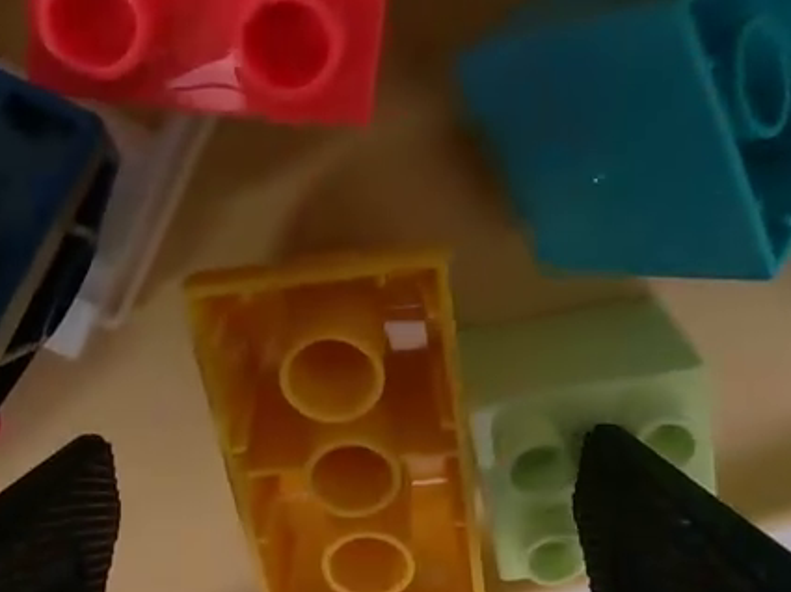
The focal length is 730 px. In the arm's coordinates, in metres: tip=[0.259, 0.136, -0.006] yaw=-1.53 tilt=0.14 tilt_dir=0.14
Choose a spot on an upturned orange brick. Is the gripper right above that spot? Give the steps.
Upturned orange brick: at (352, 479)
Spot straight below the gripper: (349, 471)
Gap right in the image: about 0.000 m
Gap up in the image: about 0.004 m
Image right, in the arm's axes = (cos(yaw), sin(yaw)) = (cos(-1.53), sin(-1.53)) = (0.041, -0.999)
Image up, in the arm's axes = (-sin(yaw), cos(yaw)) = (0.999, 0.041)
Move = gap right * image right + gap up * image up = 0.000 * (0.041, -0.999) + 0.004 * (0.999, 0.041) = (0.004, 0.000) m
New position = tip + move = (0.259, 0.136) + (0.004, 0.000) = (0.263, 0.136) m
Length of the move = sqrt(0.004^2 + 0.000^2) = 0.004 m
Lined up (within 0.02 m)? 0.004 < 0.02, so yes
